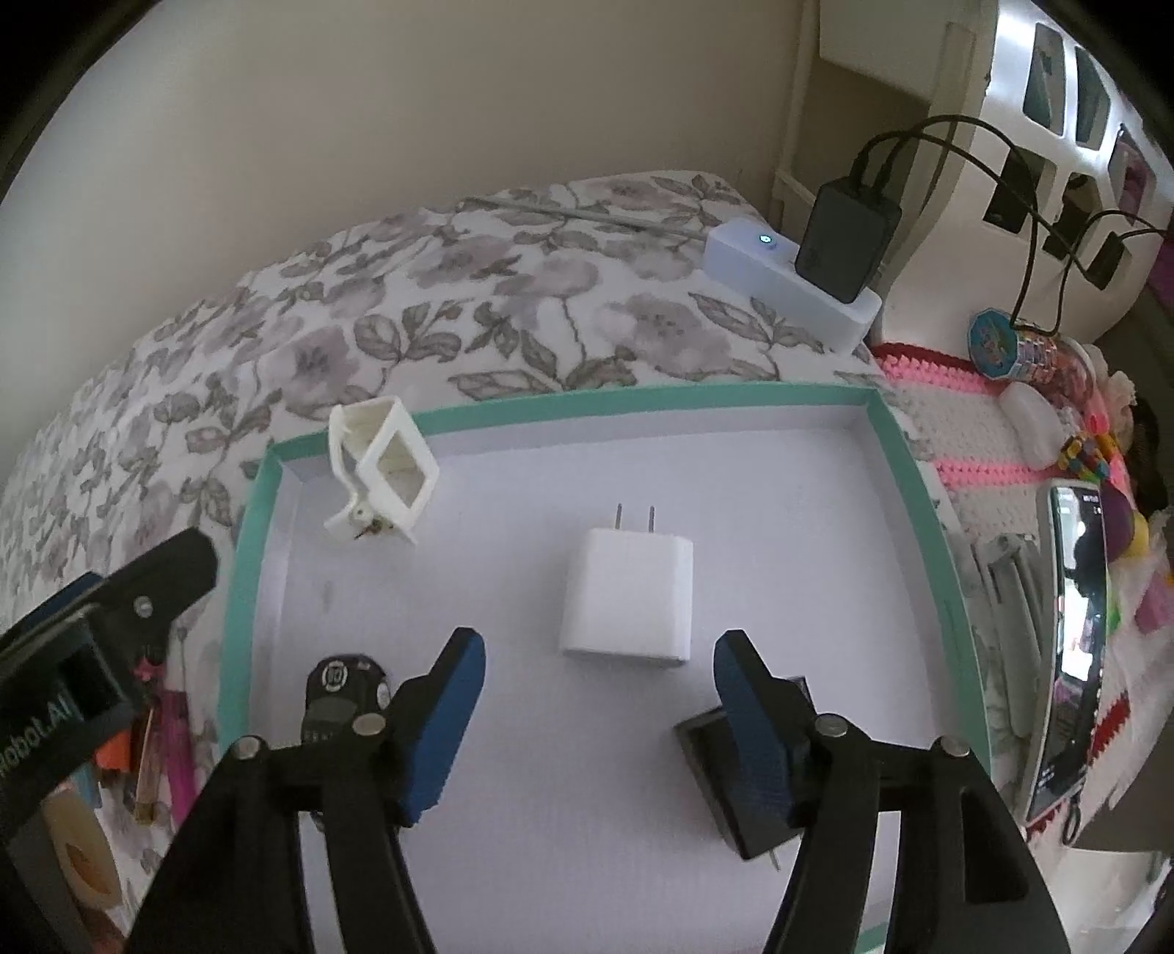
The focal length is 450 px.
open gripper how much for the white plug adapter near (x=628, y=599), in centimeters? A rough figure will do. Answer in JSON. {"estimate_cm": 4}
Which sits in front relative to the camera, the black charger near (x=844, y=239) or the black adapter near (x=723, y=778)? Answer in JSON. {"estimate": "black adapter"}
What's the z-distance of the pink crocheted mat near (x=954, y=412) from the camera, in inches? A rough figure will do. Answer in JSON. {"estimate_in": 9}
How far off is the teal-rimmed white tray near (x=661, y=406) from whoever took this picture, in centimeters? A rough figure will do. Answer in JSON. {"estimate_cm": 19}
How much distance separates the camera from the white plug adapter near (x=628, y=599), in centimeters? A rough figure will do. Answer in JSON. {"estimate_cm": 14}
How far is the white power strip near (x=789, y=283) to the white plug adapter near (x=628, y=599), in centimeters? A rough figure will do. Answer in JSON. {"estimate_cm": 21}
